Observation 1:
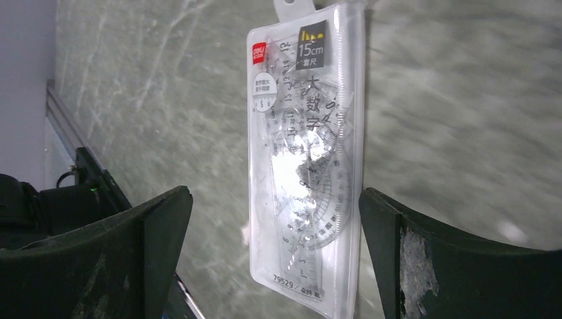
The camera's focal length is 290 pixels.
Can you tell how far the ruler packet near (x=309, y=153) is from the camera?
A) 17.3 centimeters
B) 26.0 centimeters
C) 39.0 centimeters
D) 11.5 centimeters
A)
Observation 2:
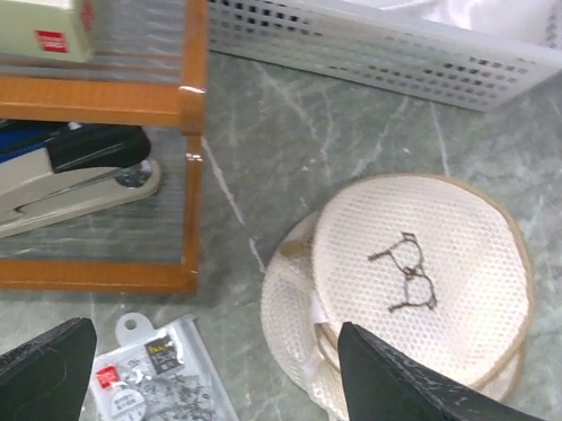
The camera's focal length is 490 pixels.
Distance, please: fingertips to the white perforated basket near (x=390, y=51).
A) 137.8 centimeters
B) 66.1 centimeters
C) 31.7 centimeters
C)
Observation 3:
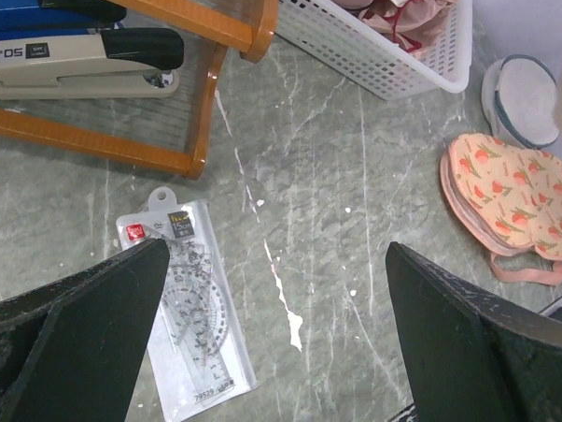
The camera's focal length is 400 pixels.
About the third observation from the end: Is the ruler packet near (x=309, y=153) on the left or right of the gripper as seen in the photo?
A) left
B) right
B)
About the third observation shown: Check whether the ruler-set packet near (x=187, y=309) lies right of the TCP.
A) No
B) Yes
A)
